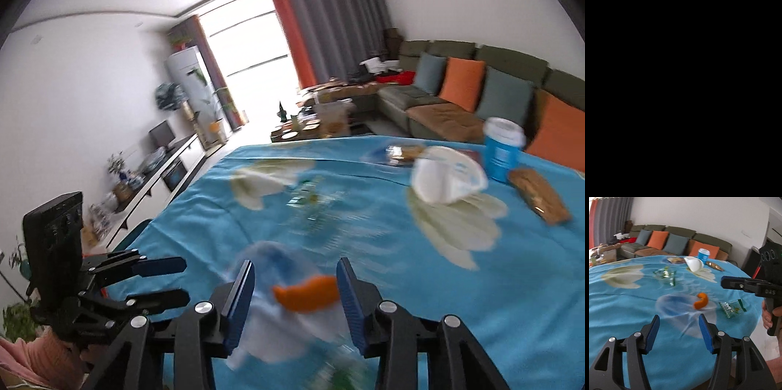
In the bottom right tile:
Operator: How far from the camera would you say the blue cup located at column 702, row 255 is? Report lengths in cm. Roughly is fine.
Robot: 42 centimetres
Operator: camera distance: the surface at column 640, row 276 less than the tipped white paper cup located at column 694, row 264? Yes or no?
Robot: yes
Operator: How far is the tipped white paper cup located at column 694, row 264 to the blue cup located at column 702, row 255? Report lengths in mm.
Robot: 122 millimetres
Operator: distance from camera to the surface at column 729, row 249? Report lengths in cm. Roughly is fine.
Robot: 131 centimetres
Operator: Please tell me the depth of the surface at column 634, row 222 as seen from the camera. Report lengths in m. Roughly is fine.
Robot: 2.12 metres
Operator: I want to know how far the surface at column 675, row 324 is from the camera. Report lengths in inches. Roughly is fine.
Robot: 6 inches
